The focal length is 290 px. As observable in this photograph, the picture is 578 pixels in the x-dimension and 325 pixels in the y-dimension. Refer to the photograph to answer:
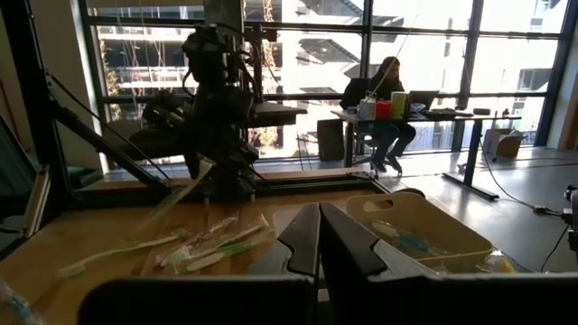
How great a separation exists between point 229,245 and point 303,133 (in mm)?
3238

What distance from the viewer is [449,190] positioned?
118.12 inches

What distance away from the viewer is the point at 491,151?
3.874 meters

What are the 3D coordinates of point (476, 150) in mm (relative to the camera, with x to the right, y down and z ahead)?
(1845, -116, 2952)

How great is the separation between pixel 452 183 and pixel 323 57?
81.25 inches

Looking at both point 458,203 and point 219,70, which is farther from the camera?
point 458,203

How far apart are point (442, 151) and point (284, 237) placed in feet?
14.400

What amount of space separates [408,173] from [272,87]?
1956 mm

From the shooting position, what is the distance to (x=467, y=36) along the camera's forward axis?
3722 mm

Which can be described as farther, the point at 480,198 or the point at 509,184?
the point at 509,184

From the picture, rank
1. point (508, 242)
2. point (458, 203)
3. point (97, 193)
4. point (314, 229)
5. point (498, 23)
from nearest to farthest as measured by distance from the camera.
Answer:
point (314, 229)
point (97, 193)
point (508, 242)
point (458, 203)
point (498, 23)

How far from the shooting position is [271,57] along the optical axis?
3.454 metres

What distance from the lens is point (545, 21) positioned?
12.687 feet

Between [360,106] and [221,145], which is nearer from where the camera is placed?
[221,145]

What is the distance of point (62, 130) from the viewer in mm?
677

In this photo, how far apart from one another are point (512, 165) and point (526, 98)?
1111mm

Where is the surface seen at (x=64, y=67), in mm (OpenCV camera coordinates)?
(-2283, -936, 2857)

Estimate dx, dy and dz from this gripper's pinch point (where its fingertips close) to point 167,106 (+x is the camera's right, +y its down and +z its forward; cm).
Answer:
(-18.8, -9.6, 29.6)

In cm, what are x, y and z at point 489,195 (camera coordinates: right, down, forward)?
(187.0, 32.5, 279.3)

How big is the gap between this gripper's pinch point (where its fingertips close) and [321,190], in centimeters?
64.4

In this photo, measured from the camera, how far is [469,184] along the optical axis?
308.8cm

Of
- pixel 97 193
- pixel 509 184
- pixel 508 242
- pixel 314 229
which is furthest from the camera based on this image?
pixel 509 184

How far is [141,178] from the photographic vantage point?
2.126 feet

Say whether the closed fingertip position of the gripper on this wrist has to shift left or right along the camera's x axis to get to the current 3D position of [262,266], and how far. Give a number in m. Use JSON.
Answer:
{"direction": "left", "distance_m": 0.017}

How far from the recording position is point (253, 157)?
500 mm

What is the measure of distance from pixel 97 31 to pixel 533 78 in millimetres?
5540

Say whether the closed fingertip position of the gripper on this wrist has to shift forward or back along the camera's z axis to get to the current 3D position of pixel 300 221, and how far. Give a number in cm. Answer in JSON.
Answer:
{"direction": "back", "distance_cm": 2.4}
